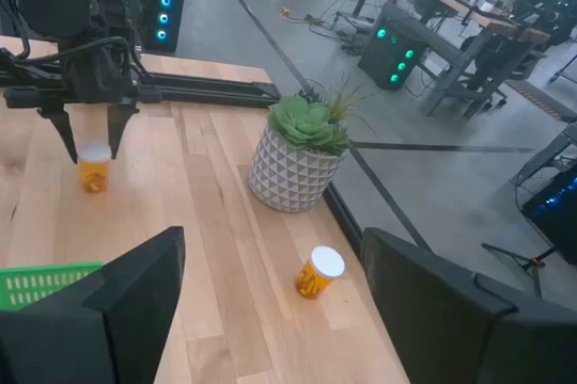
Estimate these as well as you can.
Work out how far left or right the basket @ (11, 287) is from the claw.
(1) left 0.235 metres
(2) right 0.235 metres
1
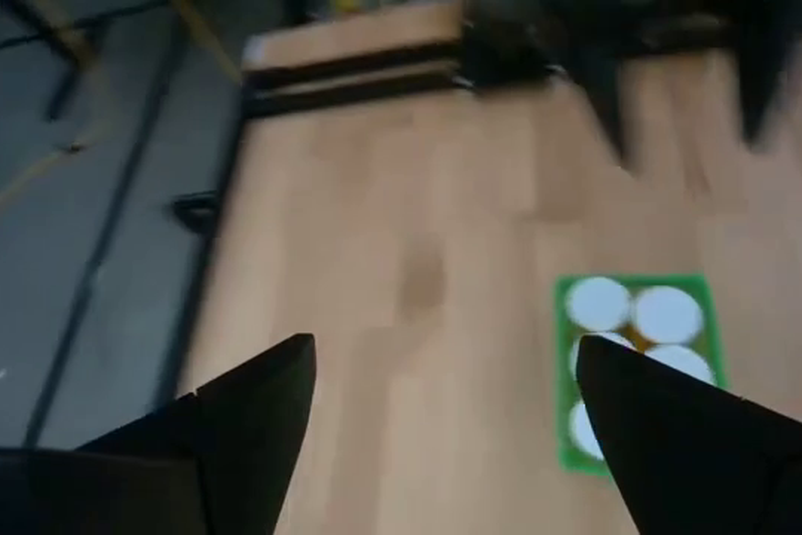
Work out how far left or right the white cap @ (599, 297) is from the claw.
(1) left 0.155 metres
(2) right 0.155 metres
2
